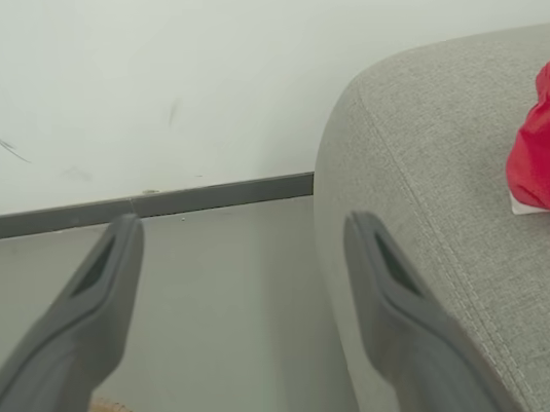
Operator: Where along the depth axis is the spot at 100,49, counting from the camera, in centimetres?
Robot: 69.6 cm, roughly.
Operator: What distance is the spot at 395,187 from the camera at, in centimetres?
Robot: I'd say 36.7 cm.
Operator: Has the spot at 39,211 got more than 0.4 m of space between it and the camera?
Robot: yep
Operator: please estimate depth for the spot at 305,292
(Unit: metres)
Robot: I'd say 0.734 m.
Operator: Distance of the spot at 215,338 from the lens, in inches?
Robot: Depth: 26.9 in.
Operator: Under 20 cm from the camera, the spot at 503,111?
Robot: nope
